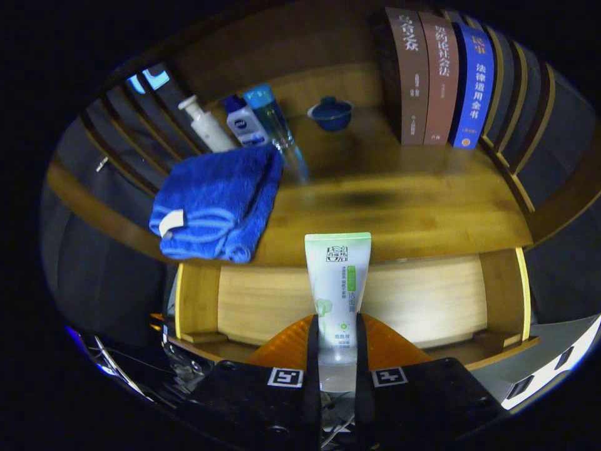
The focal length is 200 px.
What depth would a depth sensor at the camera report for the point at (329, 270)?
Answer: 12 cm.
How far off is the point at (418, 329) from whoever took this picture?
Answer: 23 cm.
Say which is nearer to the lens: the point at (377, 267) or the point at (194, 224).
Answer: The point at (194, 224).
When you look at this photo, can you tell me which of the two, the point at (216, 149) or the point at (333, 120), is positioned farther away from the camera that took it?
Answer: The point at (216, 149).
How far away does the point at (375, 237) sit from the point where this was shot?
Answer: 20 cm.
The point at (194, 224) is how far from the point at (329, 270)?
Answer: 19 cm.
